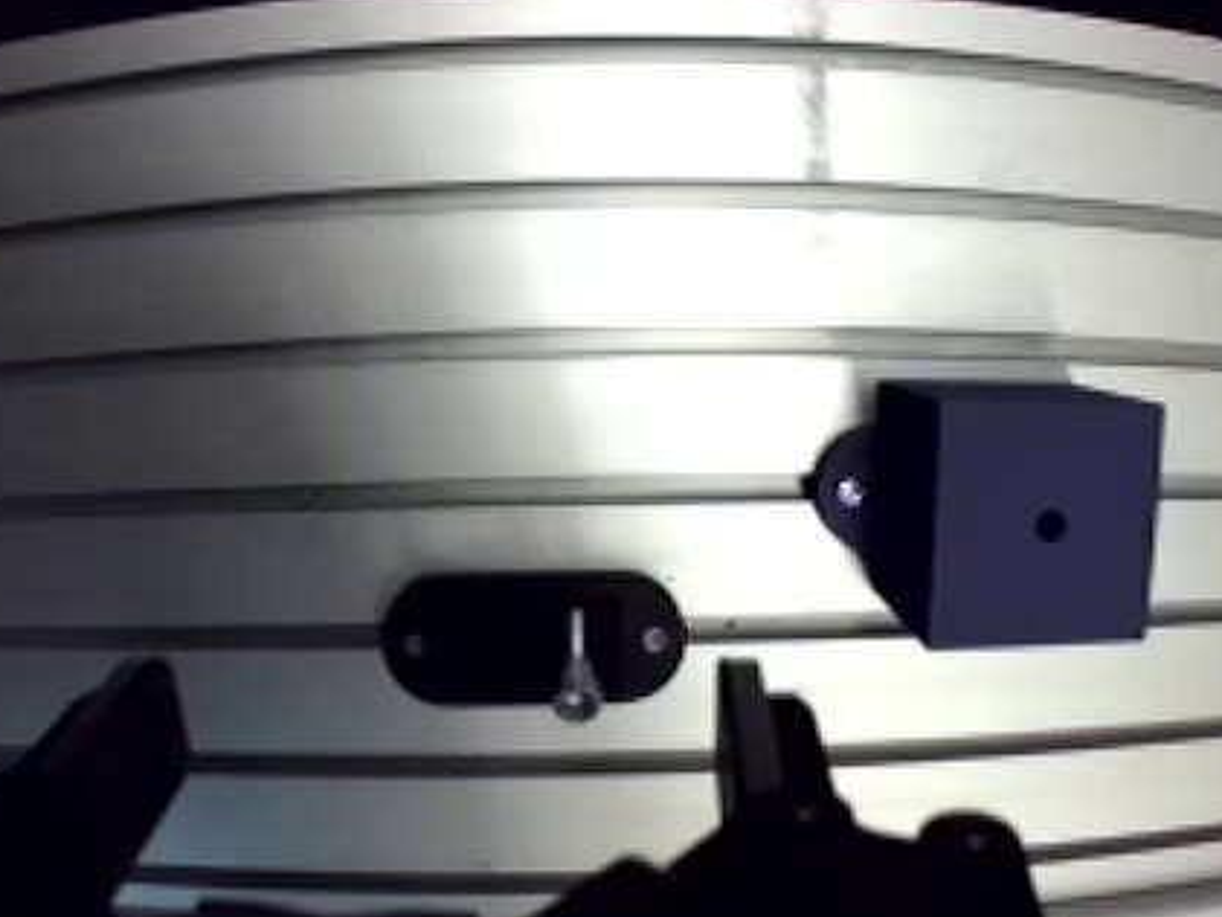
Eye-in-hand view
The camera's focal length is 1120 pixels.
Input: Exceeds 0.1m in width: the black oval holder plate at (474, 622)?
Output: No
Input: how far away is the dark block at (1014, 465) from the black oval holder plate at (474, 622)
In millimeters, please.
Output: 180mm
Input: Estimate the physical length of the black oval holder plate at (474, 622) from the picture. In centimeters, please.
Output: 10.1cm
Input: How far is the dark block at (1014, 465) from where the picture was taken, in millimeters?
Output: 310mm
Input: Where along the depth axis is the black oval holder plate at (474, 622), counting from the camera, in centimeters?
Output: 36.9cm
